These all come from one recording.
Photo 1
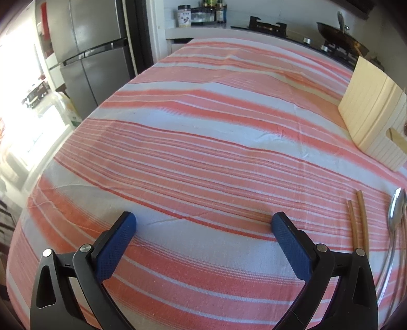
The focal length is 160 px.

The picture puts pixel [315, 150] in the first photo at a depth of 15 cm.
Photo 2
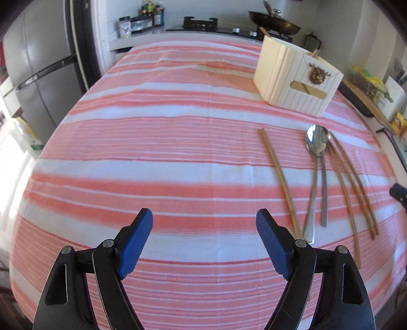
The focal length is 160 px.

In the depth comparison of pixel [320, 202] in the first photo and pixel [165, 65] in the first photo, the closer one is pixel [320, 202] in the first photo.
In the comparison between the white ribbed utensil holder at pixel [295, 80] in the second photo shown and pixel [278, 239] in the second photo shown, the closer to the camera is pixel [278, 239] in the second photo shown.
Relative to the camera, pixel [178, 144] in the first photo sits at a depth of 15 cm.
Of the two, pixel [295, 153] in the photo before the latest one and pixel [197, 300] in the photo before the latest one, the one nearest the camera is pixel [197, 300] in the photo before the latest one.
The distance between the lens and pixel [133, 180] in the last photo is 16 cm.
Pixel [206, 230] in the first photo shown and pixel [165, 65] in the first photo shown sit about 34 cm from each other.
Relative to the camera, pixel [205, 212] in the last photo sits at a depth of 15 cm.
